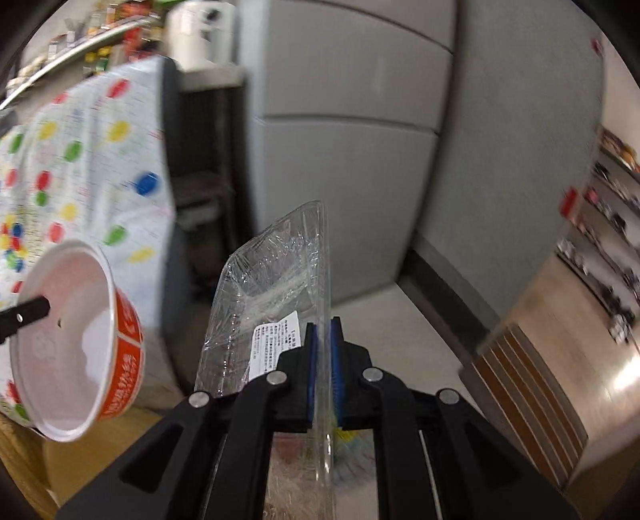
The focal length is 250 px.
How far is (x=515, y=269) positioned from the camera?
21.18 inches

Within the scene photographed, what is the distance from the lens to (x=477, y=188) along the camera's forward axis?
59.7cm

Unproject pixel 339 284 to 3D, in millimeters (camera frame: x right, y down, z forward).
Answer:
(66, 48, 810)

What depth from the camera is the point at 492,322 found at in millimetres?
642

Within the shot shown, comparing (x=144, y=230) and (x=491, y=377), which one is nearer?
(x=144, y=230)

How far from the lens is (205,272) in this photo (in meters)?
0.75

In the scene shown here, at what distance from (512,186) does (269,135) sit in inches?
24.31

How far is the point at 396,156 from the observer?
0.57m

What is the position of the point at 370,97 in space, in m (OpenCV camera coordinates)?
(0.111, -0.376, 0.435)

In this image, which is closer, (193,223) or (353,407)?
(353,407)

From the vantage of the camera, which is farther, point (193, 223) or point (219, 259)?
point (219, 259)

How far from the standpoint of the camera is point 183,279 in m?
0.28

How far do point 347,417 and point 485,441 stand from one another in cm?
4.3

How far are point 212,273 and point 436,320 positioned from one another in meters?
0.82

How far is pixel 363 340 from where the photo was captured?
0.77 meters

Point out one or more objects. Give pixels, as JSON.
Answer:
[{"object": "clear plastic tray", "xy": [272, 296]}]

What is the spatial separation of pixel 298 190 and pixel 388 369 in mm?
570

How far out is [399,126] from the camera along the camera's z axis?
0.51 metres
